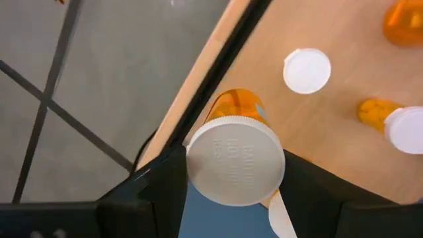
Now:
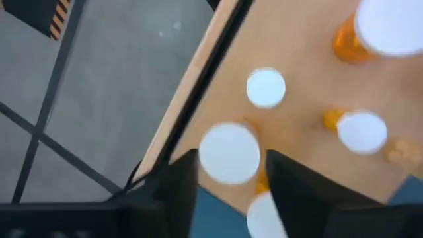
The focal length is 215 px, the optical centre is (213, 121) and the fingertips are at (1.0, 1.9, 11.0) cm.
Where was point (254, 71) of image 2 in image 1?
[295, 50]
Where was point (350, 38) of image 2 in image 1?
[409, 14]
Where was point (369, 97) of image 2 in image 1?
[418, 89]
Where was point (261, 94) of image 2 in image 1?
[301, 79]
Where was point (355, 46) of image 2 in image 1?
[415, 26]
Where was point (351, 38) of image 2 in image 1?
[410, 14]
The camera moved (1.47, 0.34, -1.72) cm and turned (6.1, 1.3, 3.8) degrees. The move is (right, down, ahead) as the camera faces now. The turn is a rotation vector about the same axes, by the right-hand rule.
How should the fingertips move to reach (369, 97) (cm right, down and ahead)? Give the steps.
In image 1: (418, 89)
Lens distortion: small
With the camera's turn undone = (418, 89) rotated by (-6.1, -1.3, -3.8) degrees = (405, 100)
Parallax in x = 405 - 369 = 36 px
Pixels from centre = 405 - 213 = 192 px
Depth = (focal length * move right - pixels from centre * move ahead) / parallax = (215 * 1.47 - 192 * (-1.72)) / 36 = (316.05 - (-330.24)) / 36 = 646.29 / 36 = 18.0 cm
Right of the camera ≈ 13.3 cm
Down from the camera ≈ -2.0 cm
From the fingertips = (right, down, depth) - fingertips = (13.3, -2.0, 18.0) - (1.0, 1.9, 11.0) = (12.3, -3.9, 7.0) cm
Is that point where the fingertips would close? no
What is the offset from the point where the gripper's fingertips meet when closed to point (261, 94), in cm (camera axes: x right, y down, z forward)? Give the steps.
In image 1: (301, 79)
Lens distortion: small
With the camera's turn undone = (301, 79) rotated by (-6.1, -1.3, -3.8) degrees = (292, 97)
Parallax in x = 292 - 261 = 31 px
Pixels from centre = 292 - 213 = 79 px
Depth = (focal length * move right - pixels from centre * move ahead) / parallax = (215 * 1.47 - 79 * (-1.72)) / 31 = (316.05 - (-135.88)) / 31 = 451.93 / 31 = 14.6 cm
Right of the camera = (x - centre x) * depth / focal length = (261 - 213) * 14.6 / 215 = 3.3 cm
Down from the camera = (y - centre y) * depth / focal length = (94 - 121) * 14.6 / 215 = -1.8 cm
From the fingertips = (right, down, depth) - fingertips = (3.3, -1.8, 14.6) - (1.0, 1.9, 11.0) = (2.3, -3.7, 3.6) cm
Is that point where the fingertips would close? no
